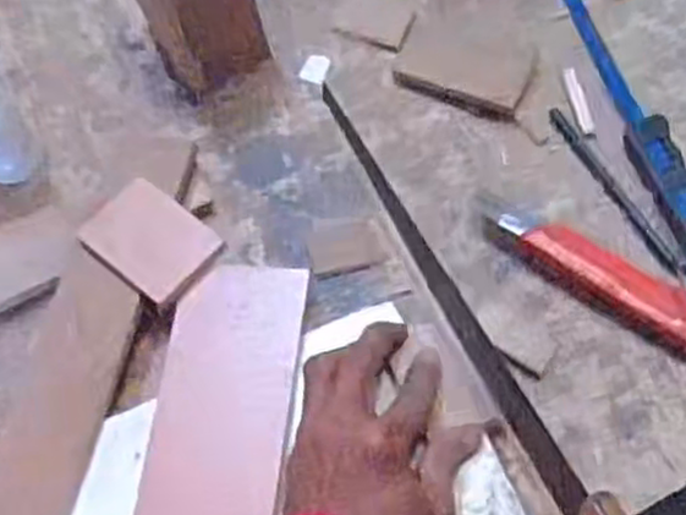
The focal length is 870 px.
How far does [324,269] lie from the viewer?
566 mm

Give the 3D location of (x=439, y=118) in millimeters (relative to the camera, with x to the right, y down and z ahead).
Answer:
(67, -94, 605)

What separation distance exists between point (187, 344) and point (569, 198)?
0.831 ft

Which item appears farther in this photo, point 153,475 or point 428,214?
point 428,214

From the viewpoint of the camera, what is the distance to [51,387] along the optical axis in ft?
1.762

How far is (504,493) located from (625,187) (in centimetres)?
21.9

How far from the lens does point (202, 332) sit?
20.43 inches

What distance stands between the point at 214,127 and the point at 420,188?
0.148 meters

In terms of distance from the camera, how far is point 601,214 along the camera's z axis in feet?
1.794

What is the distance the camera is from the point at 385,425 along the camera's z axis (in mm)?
415

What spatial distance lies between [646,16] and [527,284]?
0.746ft

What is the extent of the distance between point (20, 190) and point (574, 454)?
0.405 meters

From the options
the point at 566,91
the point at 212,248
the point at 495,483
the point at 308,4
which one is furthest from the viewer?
the point at 308,4

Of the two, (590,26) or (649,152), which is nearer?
(649,152)

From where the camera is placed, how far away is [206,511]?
18.90 inches

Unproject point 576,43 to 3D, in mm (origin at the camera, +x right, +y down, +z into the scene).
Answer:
(163, -148, 609)

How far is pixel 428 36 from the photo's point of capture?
0.634 metres

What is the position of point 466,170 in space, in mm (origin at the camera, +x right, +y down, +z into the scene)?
(83, -57, 582)

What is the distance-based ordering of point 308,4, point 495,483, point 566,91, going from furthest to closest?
point 308,4 → point 566,91 → point 495,483

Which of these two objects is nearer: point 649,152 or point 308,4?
point 649,152

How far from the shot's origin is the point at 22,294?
58.2 cm

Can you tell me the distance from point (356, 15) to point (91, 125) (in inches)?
7.84

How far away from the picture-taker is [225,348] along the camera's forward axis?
1.685 ft
